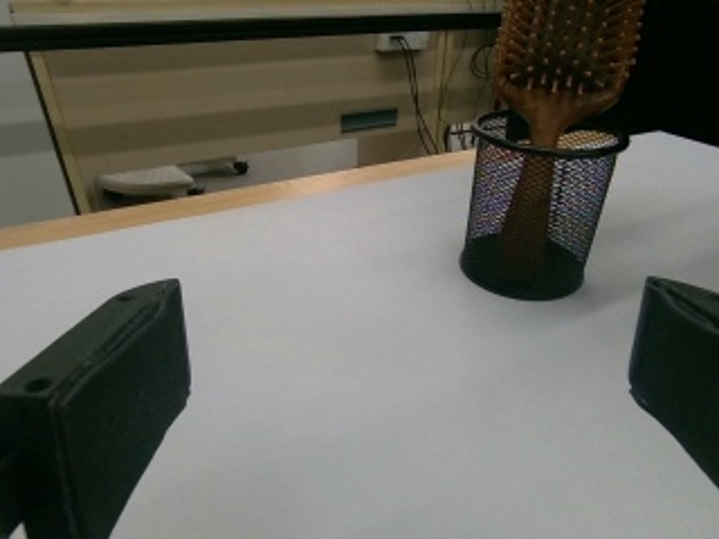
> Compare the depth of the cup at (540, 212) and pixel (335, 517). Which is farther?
cup at (540, 212)
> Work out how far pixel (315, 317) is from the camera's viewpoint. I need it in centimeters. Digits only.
29.2
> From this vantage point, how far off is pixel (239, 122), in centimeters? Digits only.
141.7
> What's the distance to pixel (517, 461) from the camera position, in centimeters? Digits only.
20.6
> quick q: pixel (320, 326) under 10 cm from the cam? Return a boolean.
False
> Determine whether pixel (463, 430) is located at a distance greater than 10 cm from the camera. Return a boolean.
True
